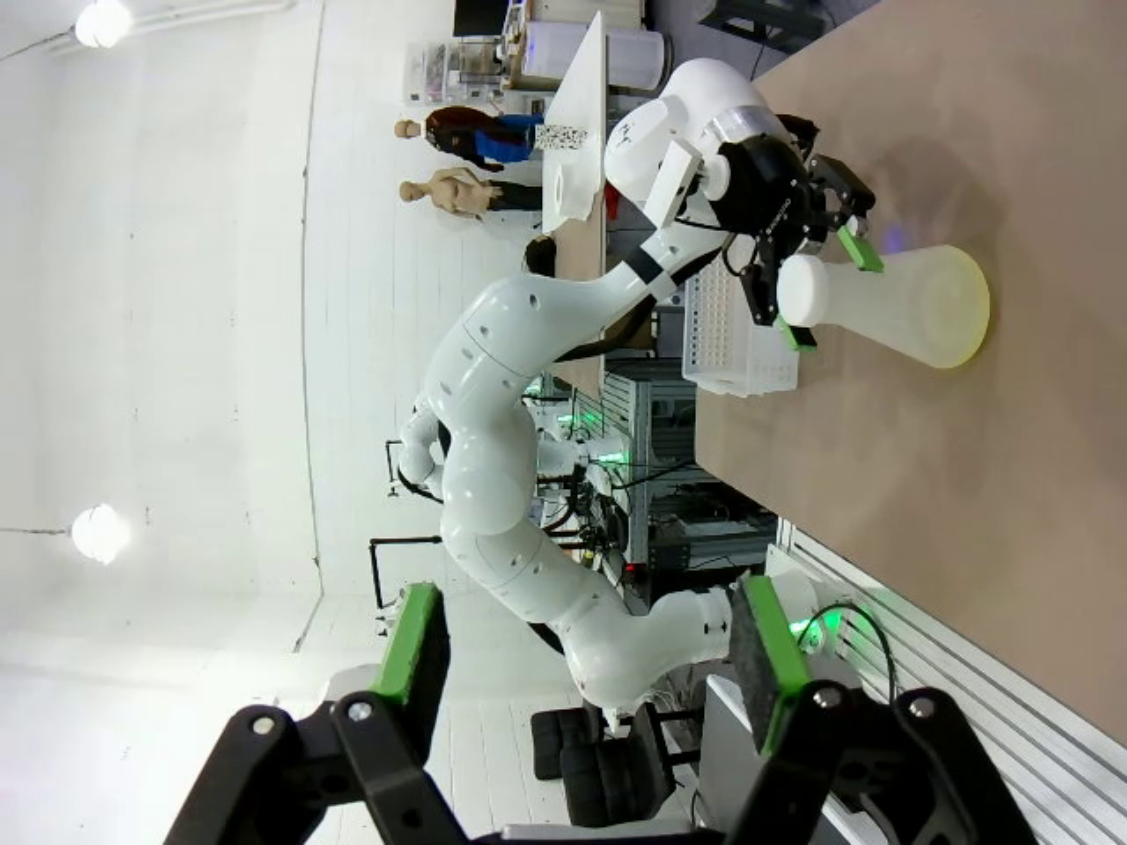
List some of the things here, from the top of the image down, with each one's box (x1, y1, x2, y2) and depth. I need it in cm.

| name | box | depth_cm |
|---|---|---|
| white cylindrical container | [521, 21, 666, 90] | 341.5 |
| mannequin | [394, 106, 542, 173] | 396.2 |
| mannequin | [400, 167, 542, 220] | 439.4 |
| white cylindrical container | [777, 245, 990, 368] | 42.5 |
| white plastic basket | [683, 259, 799, 396] | 90.7 |
| hanging light bulb | [69, 503, 130, 565] | 432.3 |
| black office chair | [560, 702, 699, 827] | 244.7 |
| black office chair | [530, 706, 602, 780] | 310.1 |

